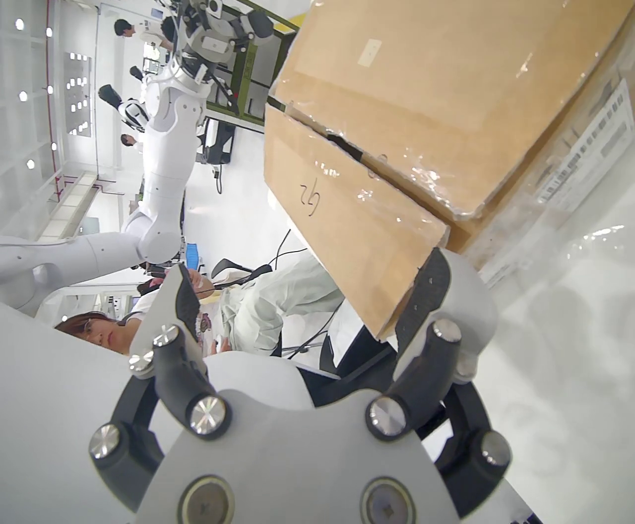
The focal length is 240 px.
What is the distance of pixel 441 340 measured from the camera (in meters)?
0.066

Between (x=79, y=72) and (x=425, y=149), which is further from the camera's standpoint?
(x=79, y=72)

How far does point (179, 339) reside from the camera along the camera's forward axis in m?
0.077

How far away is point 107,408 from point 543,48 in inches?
18.11

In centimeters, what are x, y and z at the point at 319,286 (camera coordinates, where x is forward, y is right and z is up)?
(88.3, 4.0, -12.5)

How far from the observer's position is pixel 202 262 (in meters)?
4.451

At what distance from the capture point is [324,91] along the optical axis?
237 millimetres

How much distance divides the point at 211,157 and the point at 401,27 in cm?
332.9

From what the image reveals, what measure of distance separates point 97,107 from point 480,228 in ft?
24.520

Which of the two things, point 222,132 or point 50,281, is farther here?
point 222,132

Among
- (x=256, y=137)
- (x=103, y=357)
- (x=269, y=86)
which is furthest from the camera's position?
(x=256, y=137)

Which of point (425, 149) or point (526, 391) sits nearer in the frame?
point (425, 149)

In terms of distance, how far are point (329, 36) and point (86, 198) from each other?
745.1cm

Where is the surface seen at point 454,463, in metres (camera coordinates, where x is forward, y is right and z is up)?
(0.062, 0.042, -0.060)

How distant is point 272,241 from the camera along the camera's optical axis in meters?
2.113

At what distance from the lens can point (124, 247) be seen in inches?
19.56

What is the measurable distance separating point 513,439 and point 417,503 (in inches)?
12.70

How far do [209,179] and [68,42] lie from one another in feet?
15.186

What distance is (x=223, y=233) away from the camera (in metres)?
3.377

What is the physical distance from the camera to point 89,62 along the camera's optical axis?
15.225 feet

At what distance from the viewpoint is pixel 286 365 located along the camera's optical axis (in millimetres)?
454

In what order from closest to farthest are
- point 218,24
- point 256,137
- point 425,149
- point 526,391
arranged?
point 425,149 → point 526,391 → point 218,24 → point 256,137

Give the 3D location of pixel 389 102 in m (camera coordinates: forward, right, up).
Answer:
(0.175, 0.063, 0.115)
